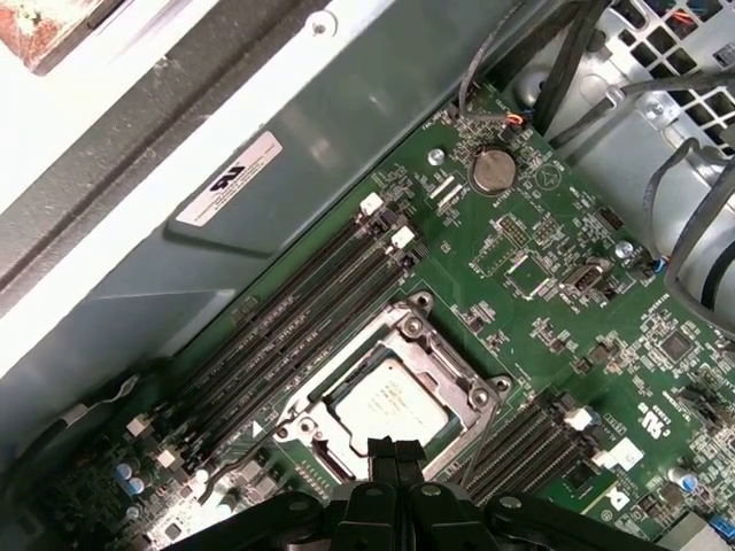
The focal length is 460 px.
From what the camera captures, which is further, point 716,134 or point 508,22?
point 716,134

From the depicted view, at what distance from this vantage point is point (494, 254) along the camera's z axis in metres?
0.219

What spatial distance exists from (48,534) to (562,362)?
0.252 meters

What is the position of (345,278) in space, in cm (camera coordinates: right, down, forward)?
(-1.1, -0.2, 21.8)

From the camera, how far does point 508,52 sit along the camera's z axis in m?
0.231

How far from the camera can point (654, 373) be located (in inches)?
8.59

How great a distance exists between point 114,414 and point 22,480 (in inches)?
1.82

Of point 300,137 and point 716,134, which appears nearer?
point 300,137

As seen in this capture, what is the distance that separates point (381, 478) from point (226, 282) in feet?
0.353

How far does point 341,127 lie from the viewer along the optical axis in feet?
0.470

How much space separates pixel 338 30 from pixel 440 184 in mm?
153

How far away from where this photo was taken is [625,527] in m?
0.220

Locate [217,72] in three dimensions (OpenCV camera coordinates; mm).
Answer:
(-24, -33, 71)

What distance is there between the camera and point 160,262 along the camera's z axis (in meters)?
0.120

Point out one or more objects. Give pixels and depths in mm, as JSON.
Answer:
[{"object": "cover", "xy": [461, 370], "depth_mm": 213}, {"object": "case wall", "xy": [288, 172], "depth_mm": 139}]

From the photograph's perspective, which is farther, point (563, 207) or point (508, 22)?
point (563, 207)

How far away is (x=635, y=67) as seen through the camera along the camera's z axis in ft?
0.736

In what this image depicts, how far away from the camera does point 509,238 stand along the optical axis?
21.9 cm
